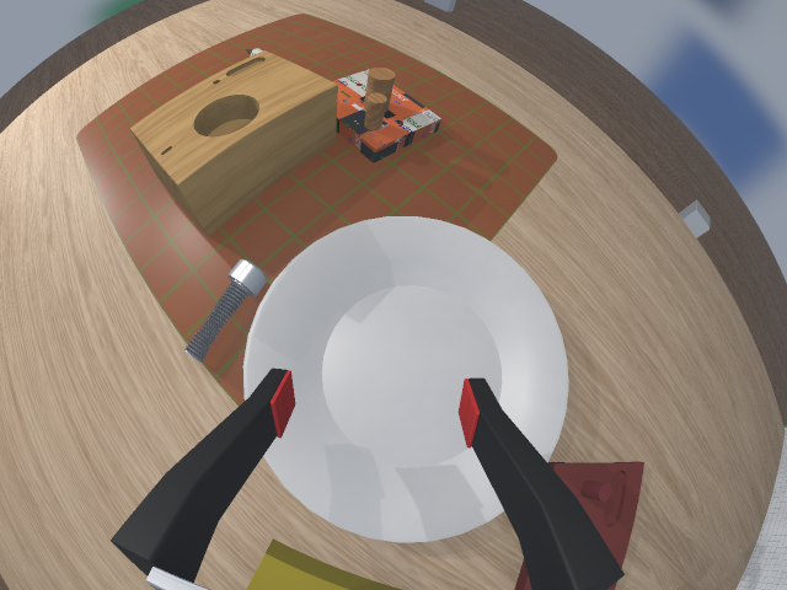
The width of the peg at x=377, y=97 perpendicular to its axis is 1.7 centimetres.
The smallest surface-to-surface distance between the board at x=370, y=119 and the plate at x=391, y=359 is 7.6 centimetres.
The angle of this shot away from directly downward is 23 deg.
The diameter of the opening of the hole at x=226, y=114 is 5.2 centimetres.
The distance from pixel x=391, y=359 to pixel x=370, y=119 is 20.3 centimetres.
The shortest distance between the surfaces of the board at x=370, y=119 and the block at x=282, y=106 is 1.0 centimetres.
